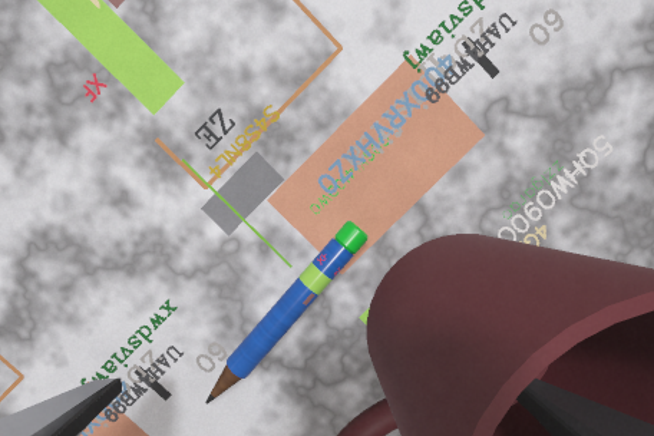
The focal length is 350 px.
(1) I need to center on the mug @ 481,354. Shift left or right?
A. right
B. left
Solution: A
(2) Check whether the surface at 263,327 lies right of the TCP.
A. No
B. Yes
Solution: A
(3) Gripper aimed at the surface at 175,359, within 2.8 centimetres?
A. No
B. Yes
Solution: A
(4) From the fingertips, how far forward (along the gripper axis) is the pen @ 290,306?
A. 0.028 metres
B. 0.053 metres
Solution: A
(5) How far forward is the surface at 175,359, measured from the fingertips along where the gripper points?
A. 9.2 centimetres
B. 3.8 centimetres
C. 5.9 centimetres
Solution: B
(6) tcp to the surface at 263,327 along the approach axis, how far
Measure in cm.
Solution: 2.9 centimetres
